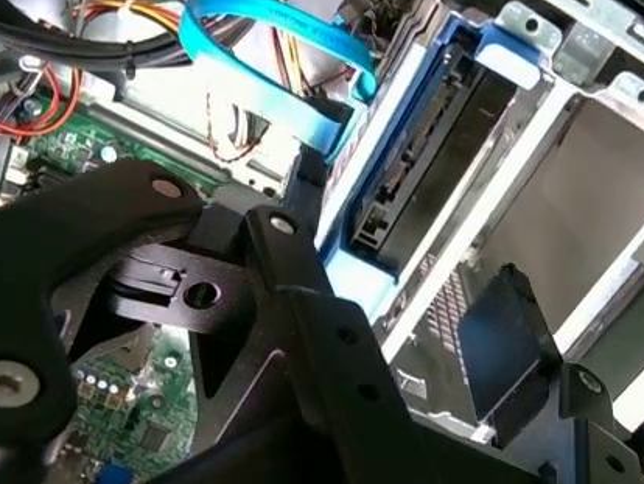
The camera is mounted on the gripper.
camera to the disk at (411, 176) distance pls
Use a full sentence.
Answer:
As far as I can tell, the disk at (411, 176) is 17.9 cm from the camera.
Could you tell me how far apart pixel (193, 47) and the disk at (411, 176) really are? Use a full sentence.
Answer:
A straight line from pixel (193, 47) to the disk at (411, 176) would be 6.9 cm long.
Pixel (358, 55) is less than 40 cm from camera, true? Yes or no?
Answer:
yes
Is pixel (430, 473) more in the foreground than pixel (562, 447)? Yes or no?
Answer:
yes
Out of pixel (175, 265) and pixel (602, 336), which is closer in? Use a full sentence.
Answer:
For pixel (175, 265) versus pixel (602, 336), closer to the camera is pixel (175, 265).
Range to pixel (243, 98)? Use a full sentence.
Answer:
The depth of pixel (243, 98) is 14.4 cm.
If you stretched a string from pixel (562, 447) straight to pixel (358, 55), how long would it be? Use a full sentence.
Answer:
The vector from pixel (562, 447) to pixel (358, 55) has a length of 15.5 cm.
